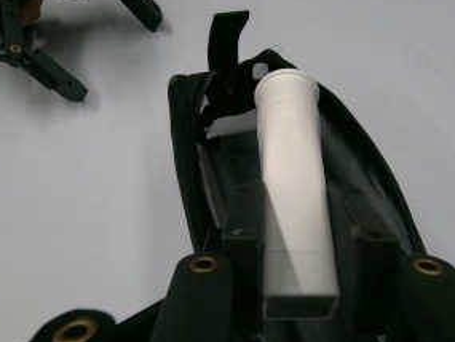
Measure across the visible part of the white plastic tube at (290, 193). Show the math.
Actual size: about 1.7 cm
Endpoints: (265, 195), (325, 192)
Size in the image = sqrt((325 - 265)^2 + (195 - 192)^2) = 60 px
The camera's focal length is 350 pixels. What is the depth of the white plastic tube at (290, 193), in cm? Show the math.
Depth = focal length * actual size / size in the image = 350 * 1.7 / 60 = 9.9 cm
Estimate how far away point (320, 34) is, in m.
0.30
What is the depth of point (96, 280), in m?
0.19
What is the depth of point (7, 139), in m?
0.25
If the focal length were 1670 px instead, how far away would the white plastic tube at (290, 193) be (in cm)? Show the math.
Depth = focal length * actual size / size in the image = 1670 * 1.7 / 60 = 47.3 cm
